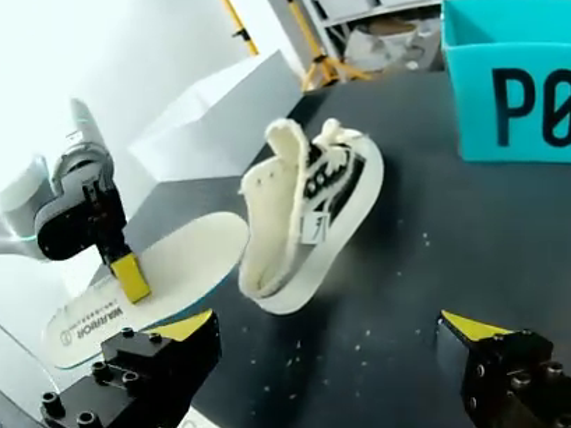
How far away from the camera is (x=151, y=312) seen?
22.2 cm

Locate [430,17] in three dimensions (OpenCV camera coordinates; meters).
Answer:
(1.085, -1.590, 1.758)

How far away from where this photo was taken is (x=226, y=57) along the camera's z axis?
1853 mm

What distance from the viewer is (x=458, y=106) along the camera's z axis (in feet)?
0.88

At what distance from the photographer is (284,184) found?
13.64 inches

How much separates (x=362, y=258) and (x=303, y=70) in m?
2.30

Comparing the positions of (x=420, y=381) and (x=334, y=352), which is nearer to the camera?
(x=420, y=381)

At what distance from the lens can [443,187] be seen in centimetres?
31.2

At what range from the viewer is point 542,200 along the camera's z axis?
0.23 m

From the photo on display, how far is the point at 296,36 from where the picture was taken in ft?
6.87

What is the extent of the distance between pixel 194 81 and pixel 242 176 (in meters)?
1.49

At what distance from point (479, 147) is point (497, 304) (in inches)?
7.58

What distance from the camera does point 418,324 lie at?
0.23m

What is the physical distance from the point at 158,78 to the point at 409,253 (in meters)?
1.77

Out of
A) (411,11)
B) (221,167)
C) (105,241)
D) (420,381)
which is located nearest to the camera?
(420,381)

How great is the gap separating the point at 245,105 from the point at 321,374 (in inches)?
19.23

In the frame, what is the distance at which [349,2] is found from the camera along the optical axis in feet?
5.78

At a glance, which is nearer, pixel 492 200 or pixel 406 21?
pixel 492 200

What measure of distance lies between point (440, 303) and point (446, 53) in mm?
243

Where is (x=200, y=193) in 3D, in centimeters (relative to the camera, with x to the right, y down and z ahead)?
(-18.0, -4.4, 60.6)

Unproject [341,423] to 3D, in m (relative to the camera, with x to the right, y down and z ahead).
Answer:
(0.041, 0.180, 0.204)

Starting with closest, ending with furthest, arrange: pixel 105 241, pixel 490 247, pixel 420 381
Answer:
pixel 420 381, pixel 490 247, pixel 105 241

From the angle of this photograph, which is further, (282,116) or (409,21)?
(409,21)
